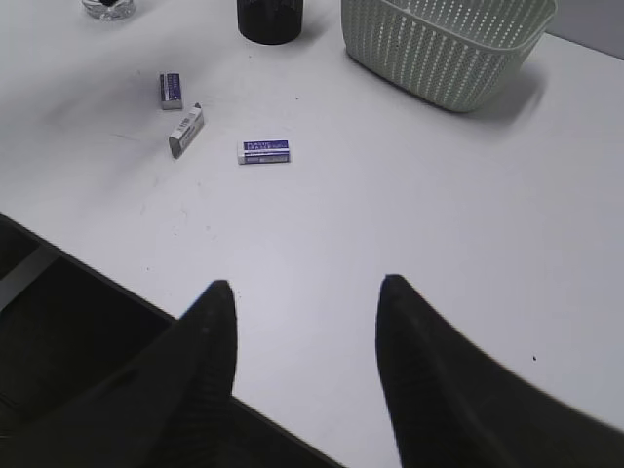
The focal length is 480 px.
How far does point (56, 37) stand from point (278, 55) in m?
0.24

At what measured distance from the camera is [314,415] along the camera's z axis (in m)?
0.31

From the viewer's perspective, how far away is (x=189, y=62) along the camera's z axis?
523 mm

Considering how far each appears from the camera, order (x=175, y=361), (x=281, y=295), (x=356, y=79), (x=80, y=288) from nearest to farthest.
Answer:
(x=175, y=361), (x=281, y=295), (x=356, y=79), (x=80, y=288)

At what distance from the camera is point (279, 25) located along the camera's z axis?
541 mm

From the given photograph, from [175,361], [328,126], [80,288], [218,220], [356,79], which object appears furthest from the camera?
[80,288]

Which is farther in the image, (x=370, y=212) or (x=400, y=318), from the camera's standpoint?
(x=370, y=212)

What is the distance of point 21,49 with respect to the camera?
0.52 meters

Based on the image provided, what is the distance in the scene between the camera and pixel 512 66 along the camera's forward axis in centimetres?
45.7

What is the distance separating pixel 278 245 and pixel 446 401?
1.052 feet

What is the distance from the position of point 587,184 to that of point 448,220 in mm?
150

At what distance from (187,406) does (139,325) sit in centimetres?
111.0

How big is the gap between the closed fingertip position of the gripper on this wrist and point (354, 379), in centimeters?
22.7

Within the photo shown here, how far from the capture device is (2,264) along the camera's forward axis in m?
1.13

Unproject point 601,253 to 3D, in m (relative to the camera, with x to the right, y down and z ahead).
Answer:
(0.242, 0.032, 0.407)

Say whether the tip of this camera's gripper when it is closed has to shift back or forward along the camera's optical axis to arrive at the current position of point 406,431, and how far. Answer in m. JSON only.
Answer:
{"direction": "back", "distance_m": 0.023}

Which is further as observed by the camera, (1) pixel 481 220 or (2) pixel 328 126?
(2) pixel 328 126

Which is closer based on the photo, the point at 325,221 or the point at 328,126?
the point at 325,221

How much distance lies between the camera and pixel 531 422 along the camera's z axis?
0.06 metres

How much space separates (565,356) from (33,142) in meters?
0.48

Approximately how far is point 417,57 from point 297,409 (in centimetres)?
34.3

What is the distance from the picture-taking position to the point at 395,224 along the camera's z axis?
1.345 ft

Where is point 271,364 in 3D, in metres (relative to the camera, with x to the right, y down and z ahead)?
(-0.030, 0.102, 0.332)

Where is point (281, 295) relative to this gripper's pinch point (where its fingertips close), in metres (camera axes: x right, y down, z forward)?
(-0.024, 0.035, 0.242)

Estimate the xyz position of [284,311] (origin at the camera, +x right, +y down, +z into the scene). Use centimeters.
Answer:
(-2.3, 7.1, 35.5)

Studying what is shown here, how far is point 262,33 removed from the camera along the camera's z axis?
0.55 m

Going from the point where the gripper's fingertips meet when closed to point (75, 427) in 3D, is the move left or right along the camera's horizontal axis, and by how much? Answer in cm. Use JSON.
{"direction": "left", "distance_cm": 3.0}
